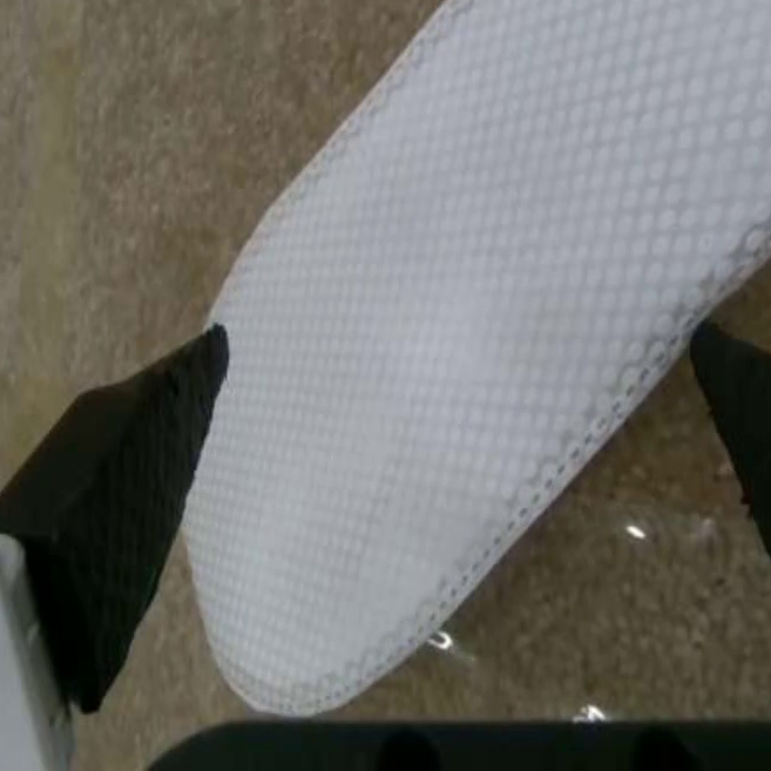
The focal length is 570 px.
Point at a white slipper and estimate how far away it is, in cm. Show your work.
Position in the image: (579, 243)
Opposite edges: (374, 88), (669, 369)
Apparent size = sqrt((669 - 374)**2 + (369 - 88)**2) = 407 px
True size ~ 10.0 cm
Distance = focal length * true size / apparent size = 570 * 10.0 / 407 = 14.0 cm
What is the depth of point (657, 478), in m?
0.130
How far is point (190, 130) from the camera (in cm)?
21.6
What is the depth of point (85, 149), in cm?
25.2
